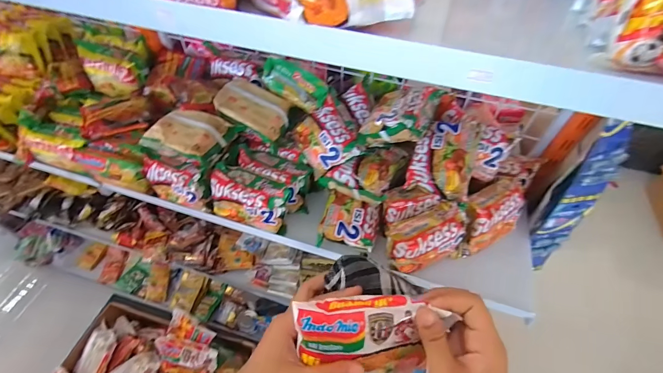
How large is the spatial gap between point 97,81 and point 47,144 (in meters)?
0.16

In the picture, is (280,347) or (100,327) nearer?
(280,347)

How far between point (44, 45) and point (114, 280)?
970 mm

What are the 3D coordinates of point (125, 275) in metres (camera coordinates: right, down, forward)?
(-0.864, 0.372, 1.330)

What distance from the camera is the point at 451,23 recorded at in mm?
437

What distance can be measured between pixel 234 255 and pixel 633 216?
85.81 inches

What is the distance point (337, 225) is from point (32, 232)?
1566 mm

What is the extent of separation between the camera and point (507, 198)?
562 mm

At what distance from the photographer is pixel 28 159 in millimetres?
661

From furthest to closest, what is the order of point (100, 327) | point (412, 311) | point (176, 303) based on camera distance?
point (176, 303) → point (100, 327) → point (412, 311)

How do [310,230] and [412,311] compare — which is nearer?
[412,311]

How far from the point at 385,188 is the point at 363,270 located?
252 millimetres

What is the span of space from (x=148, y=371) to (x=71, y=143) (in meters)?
0.50

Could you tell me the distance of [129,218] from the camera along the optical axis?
1.03m

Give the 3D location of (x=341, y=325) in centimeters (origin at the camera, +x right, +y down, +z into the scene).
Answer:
(0.9, 11.4, 26.1)

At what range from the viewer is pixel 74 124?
651 millimetres

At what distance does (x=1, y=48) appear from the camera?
2.286ft

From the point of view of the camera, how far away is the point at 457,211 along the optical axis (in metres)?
0.54

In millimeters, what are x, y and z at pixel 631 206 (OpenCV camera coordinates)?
(1702, 112, 1795)

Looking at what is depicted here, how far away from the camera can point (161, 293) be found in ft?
4.24

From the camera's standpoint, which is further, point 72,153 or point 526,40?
point 72,153

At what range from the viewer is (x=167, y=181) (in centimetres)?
58.9

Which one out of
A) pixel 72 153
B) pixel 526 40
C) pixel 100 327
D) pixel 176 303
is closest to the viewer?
pixel 526 40
